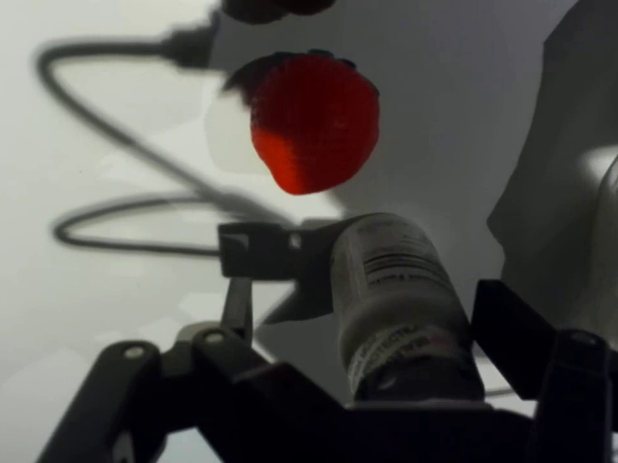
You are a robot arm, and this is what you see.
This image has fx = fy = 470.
| the red strawberry at (x=313, y=123) ↔ the upright bottle at (x=398, y=276) distance | 6.5 cm |
| camera depth of the spot at pixel (x=462, y=70) | 18.1 cm |
| camera-to-spot at pixel (x=256, y=132) distance | 15.5 cm |
| the spot at pixel (x=121, y=442) observed depth | 8.3 cm |
| dist the spot at pixel (x=2, y=207) to the spot at pixel (x=462, y=70) | 20.6 cm |
| the upright bottle at (x=398, y=276) vs the red strawberry at (x=313, y=123) farther | The upright bottle |
| the spot at pixel (x=2, y=207) range from camera | 20.8 cm |
| camera range to the spot at pixel (x=407, y=244) | 19.2 cm |
